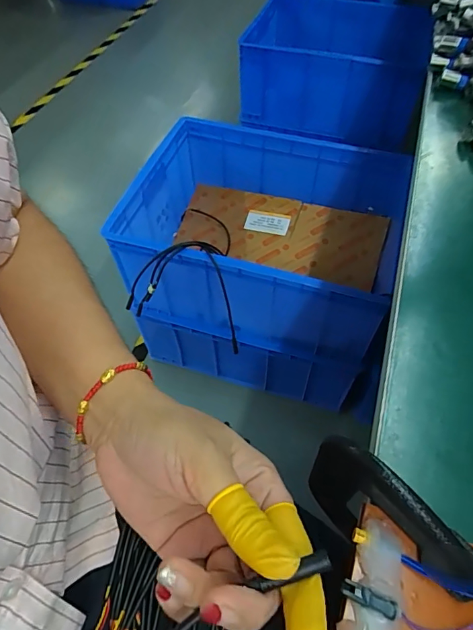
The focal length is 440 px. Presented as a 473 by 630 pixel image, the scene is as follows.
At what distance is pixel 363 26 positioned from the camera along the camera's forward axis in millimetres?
1366

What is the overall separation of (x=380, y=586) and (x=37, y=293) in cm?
27.7

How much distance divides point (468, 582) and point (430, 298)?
196 mm

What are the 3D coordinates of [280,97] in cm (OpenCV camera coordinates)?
(12.8, -63.3, 126.4)

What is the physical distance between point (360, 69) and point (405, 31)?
391 mm

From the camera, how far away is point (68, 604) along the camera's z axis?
304 millimetres

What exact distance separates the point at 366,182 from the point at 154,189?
1.506 ft

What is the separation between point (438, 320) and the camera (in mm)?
328

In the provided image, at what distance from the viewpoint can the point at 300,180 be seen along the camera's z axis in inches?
40.05

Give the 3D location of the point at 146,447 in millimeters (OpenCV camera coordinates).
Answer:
(-47, 69, 228)

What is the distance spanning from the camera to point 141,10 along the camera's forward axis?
2313mm

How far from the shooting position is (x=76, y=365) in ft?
0.921

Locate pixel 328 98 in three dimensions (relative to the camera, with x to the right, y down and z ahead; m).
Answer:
(0.256, -0.606, 1.217)

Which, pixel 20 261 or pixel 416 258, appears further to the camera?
pixel 416 258

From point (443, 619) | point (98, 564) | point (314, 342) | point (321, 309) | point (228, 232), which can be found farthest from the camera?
point (228, 232)

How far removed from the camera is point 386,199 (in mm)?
959

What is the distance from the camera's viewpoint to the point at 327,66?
3.804 ft

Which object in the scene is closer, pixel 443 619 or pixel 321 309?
pixel 443 619

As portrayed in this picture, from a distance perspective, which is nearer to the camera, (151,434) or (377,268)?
(151,434)

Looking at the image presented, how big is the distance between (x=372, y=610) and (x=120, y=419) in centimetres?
16.0

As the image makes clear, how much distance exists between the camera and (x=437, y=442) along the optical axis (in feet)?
0.892

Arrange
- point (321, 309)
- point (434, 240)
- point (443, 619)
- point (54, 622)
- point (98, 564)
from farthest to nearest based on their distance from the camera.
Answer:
1. point (321, 309)
2. point (434, 240)
3. point (98, 564)
4. point (54, 622)
5. point (443, 619)

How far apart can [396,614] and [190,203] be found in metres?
0.972
